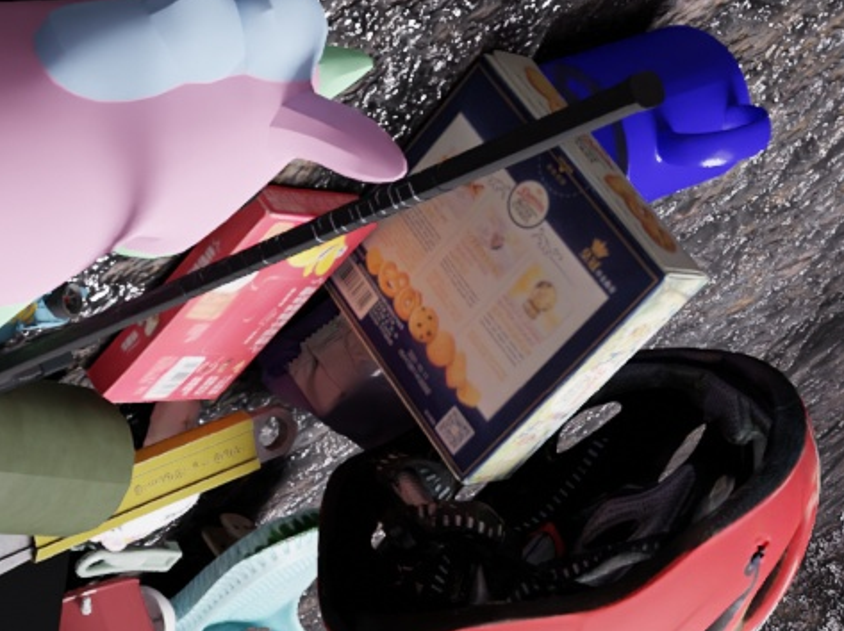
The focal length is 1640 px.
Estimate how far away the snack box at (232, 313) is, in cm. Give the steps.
Endpoints: (326, 190), (131, 404)
Physical span ≈ 13.8 cm
Apparent span = √((326 − 131)² + (404 − 190)²) = 290 px
Depth = focal length × physical span ÷ apparent span = 1640 × 13.8 ÷ 290 = 78.0 cm
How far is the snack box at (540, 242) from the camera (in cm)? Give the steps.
Endpoints: (409, 144), (603, 387)
Physical span ≈ 14.5 cm
Apparent span = √((603 − 409)² + (387 − 144)²) = 311 px
Depth = focal length × physical span ÷ apparent span = 1640 × 14.5 ÷ 311 = 76.5 cm
